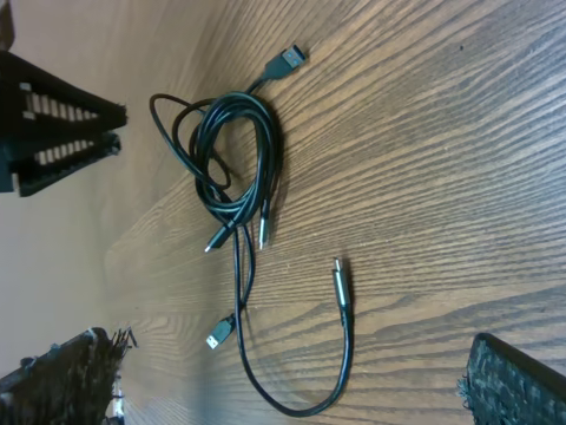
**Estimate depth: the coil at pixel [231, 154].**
35.3 cm

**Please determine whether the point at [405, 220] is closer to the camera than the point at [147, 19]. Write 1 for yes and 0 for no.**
1

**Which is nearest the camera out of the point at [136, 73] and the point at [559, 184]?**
the point at [559, 184]

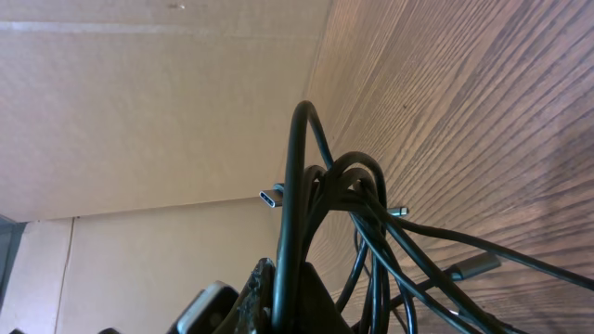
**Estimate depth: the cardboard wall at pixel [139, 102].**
55.1 cm

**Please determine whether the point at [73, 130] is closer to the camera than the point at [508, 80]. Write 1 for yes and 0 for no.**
0

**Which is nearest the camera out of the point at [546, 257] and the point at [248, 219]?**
the point at [546, 257]

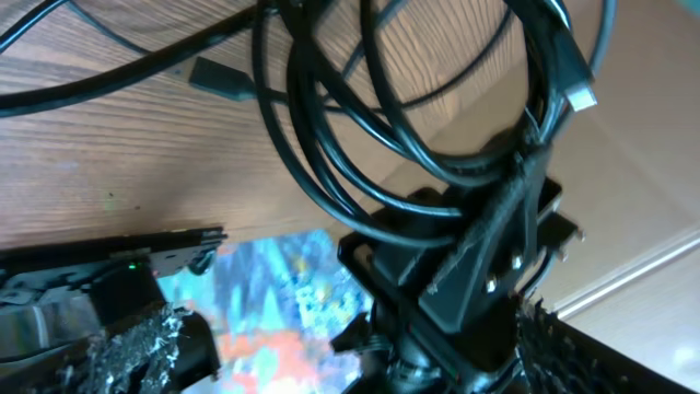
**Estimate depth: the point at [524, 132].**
12.8 cm

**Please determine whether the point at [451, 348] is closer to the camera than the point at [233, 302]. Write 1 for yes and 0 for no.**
1

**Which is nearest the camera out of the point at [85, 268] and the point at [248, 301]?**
the point at [85, 268]

